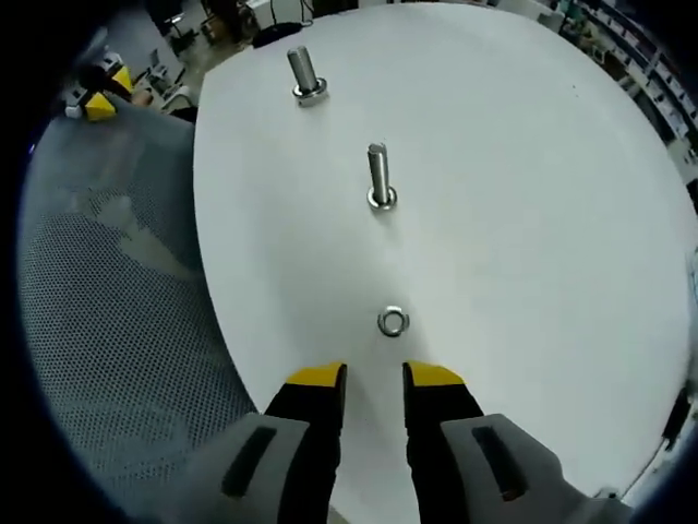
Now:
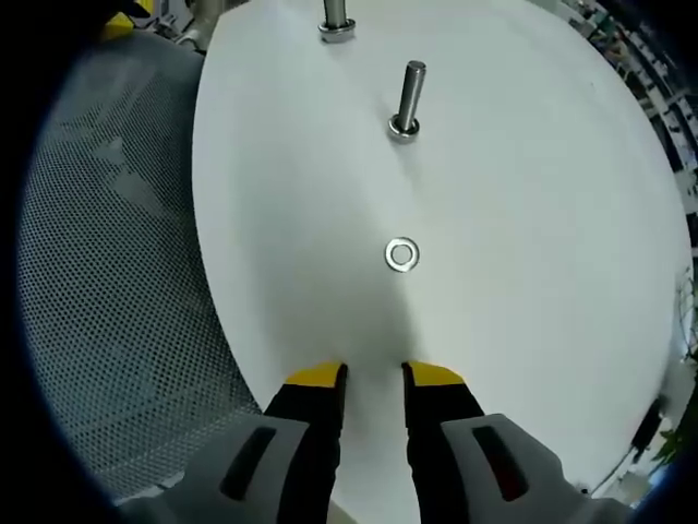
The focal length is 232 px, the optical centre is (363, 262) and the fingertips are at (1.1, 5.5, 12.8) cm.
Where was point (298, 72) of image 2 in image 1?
[280, 144]
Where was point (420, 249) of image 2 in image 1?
[410, 312]
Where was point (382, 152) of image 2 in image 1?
[364, 224]
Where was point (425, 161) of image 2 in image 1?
[407, 225]
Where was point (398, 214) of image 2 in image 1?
[386, 280]
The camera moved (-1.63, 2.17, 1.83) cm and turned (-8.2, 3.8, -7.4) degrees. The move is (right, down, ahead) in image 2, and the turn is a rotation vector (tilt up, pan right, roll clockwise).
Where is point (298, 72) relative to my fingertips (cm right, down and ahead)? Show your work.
In image 1: (280, 144)
Lens distortion: too large to triangulate
Estimated depth ≈ 14.7 cm
Right of the camera ≈ -5.8 cm
Down from the camera ≈ -16.8 cm
From the fingertips = (right, down, depth) − fingertips = (-5.8, -16.8, 14.7) − (1.1, 5.5, 12.8) = (-6.9, -22.3, 1.9) cm
Is that point where the fingertips would close? no
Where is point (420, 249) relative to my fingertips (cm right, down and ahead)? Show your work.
In image 1: (410, 312)
Lens distortion: small
Without the rotation = (410, 312) rotated by (8.2, -3.8, 7.4) degrees = (389, 282)
Disparity in y = 282 − 249 = 33 px
Pixels from centre = 282 − 262 = 20 px
Depth = (focal length × move down − pixels from centre × move ahead) / disparity = (232 × 2.17 − 20 × 1.83) / 33 = (503.44 − 36.6) / 33 = 466.84 / 33 = 14.1 cm
Right of the camera = (x − centre x) × depth / focal length = (420 − 363) × 14.1 / 232 = 3.5 cm
Down from the camera = (y − centre y) × depth / focal length = (249 − 262) × 14.1 / 232 = -0.8 cm
From the fingertips = (right, down, depth) − fingertips = (3.5, -0.8, 14.1) − (1.1, 5.5, 12.8) = (2.4, -6.3, 1.3) cm
Is that point where the fingertips would close? no
